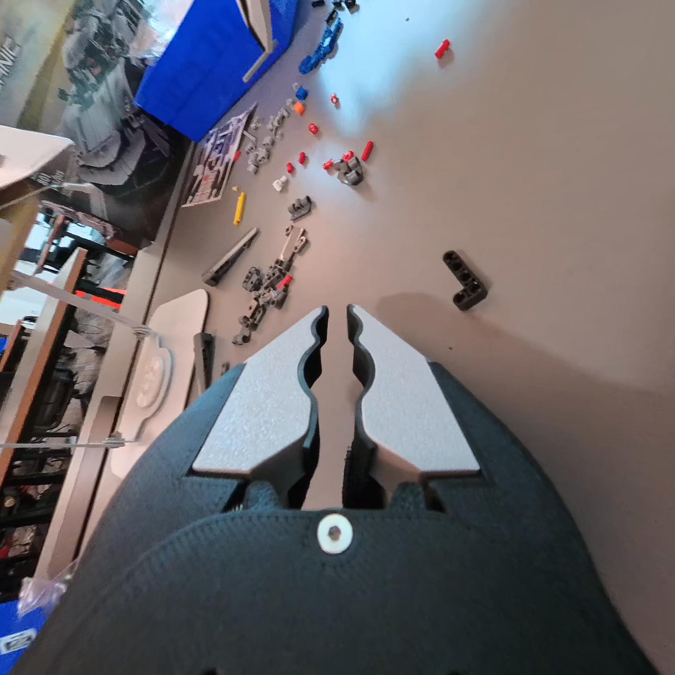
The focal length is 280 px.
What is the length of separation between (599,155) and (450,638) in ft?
0.596

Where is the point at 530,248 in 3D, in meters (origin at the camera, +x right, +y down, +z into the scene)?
(0.091, -0.042, 0.134)

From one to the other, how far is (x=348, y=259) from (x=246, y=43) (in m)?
0.406

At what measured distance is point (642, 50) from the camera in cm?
12.7

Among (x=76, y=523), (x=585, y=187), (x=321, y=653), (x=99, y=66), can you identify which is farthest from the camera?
(x=99, y=66)

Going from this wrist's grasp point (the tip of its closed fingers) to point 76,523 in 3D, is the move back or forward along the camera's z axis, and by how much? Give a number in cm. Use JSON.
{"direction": "forward", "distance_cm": 24.4}

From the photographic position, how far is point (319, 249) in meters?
0.231

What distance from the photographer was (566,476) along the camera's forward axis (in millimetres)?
105

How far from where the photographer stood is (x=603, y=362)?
0.107m

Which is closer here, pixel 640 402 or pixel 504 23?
pixel 640 402

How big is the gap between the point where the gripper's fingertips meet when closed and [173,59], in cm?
51.6

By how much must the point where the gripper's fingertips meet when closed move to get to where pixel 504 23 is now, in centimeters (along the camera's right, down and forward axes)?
(10.4, -18.2, 2.6)

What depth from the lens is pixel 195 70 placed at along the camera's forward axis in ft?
1.375

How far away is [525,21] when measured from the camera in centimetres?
16.9

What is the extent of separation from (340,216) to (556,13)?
161 mm

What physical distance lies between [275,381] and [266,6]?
0.372m

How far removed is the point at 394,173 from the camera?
7.93 inches

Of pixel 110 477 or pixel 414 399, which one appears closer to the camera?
pixel 414 399

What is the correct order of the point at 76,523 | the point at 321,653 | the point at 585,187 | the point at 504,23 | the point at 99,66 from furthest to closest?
the point at 99,66 → the point at 76,523 → the point at 504,23 → the point at 585,187 → the point at 321,653

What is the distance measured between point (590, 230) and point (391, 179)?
126 mm

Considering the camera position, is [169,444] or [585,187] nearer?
[169,444]

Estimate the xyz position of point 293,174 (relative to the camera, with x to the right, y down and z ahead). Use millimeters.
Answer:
(-45, -167, 289)

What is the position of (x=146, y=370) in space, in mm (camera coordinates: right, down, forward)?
(-245, 42, 362)

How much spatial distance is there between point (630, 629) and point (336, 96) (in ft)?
1.252

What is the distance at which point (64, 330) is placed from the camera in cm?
159.6

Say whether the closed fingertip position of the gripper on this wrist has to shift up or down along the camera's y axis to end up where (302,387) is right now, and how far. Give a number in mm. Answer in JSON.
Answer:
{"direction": "down", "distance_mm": 30}

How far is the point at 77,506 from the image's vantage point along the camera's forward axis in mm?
411
